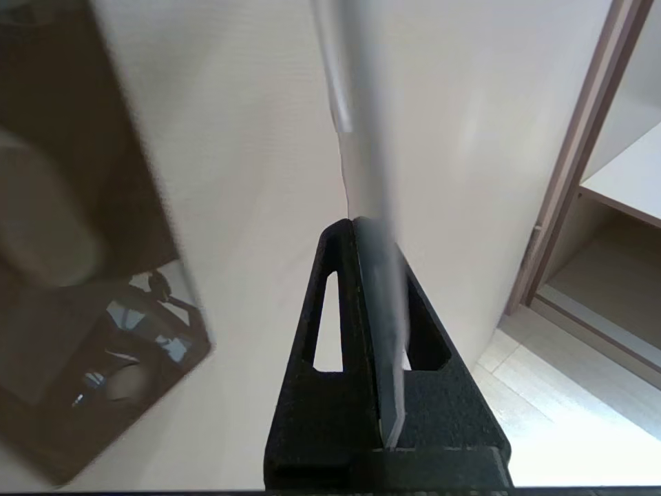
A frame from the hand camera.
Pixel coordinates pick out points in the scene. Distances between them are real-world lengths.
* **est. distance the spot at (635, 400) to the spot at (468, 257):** 0.666 m
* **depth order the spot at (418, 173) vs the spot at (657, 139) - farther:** the spot at (657, 139)
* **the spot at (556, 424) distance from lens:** 0.967 m
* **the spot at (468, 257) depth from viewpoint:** 0.656 m
